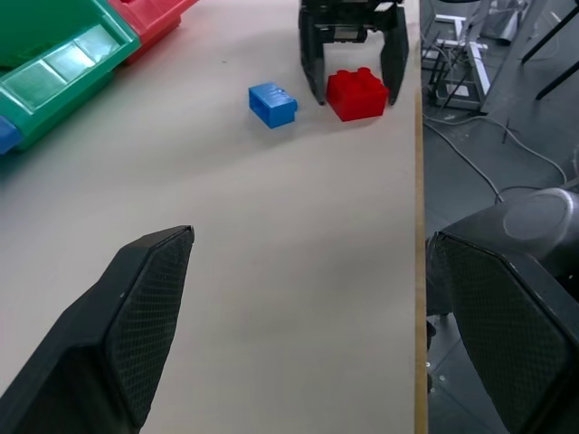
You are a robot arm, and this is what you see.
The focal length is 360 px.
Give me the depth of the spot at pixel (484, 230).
371mm, roughly.
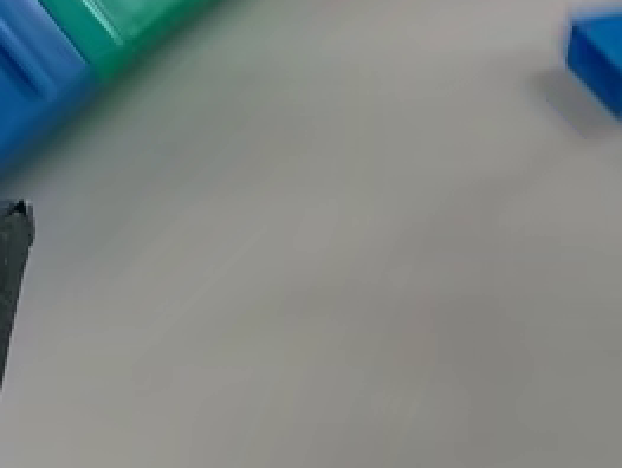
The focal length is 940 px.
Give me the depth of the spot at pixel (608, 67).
252mm, roughly.
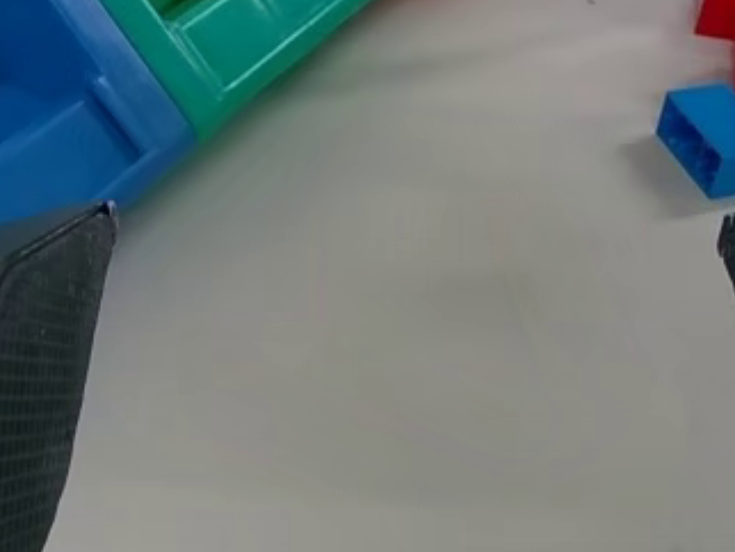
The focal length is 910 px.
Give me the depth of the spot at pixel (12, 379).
72mm, roughly.
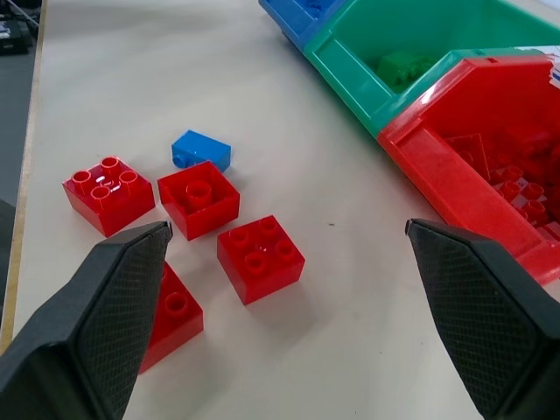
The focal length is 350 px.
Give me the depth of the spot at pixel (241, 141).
254mm, roughly.
